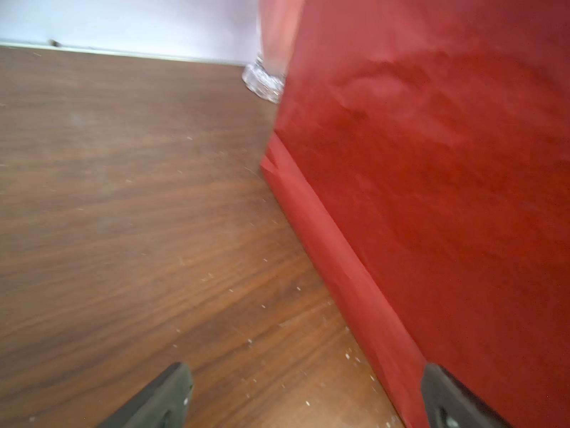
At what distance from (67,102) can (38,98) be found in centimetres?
2.3

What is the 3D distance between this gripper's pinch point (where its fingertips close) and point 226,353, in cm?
10.3

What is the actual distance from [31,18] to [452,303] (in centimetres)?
49.8

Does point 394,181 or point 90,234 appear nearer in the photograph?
point 394,181

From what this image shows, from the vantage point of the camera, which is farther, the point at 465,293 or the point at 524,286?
the point at 465,293

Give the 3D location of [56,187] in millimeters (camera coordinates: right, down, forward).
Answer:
(-190, -20, 216)

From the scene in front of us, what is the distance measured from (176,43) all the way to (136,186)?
267 millimetres

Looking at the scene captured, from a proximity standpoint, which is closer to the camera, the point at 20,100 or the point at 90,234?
the point at 90,234

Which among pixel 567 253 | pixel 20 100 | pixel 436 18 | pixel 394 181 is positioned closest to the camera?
pixel 567 253

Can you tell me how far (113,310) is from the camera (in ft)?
0.566

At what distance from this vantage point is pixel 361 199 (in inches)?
6.76

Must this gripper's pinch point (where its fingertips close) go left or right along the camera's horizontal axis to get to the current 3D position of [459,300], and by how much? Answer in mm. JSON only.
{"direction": "right", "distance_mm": 93}

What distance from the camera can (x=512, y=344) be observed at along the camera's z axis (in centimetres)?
10.9

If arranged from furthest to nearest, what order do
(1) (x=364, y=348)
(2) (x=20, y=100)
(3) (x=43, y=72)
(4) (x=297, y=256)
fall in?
(3) (x=43, y=72) > (2) (x=20, y=100) > (4) (x=297, y=256) > (1) (x=364, y=348)

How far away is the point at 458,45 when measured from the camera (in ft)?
0.344

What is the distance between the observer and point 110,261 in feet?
0.630

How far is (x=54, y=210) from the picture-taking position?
0.204 meters

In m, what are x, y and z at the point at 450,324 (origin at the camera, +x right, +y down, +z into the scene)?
(0.100, 0.062, 0.135)

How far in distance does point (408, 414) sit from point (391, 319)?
72 millimetres

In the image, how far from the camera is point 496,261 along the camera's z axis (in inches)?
4.32

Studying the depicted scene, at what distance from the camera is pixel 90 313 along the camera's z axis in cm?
16.9

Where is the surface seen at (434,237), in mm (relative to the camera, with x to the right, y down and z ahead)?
(87, 13, 132)

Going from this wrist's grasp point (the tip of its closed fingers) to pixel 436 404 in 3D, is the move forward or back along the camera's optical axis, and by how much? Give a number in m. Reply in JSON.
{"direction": "back", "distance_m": 0.026}

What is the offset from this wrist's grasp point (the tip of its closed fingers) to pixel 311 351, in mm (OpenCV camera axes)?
(15, 50, 97)

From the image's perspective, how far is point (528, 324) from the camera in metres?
0.103

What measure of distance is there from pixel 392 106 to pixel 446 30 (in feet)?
0.120

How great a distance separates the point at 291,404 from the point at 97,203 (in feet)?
0.718
